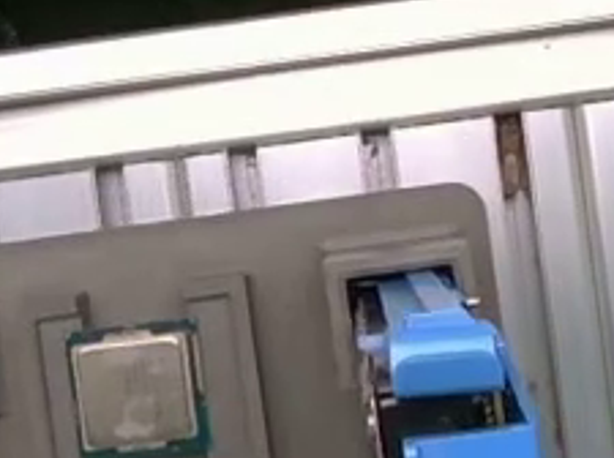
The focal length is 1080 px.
> is the processor chip thinner than 70mm across
True or false?
True.
> the depth at the processor chip?
300mm.
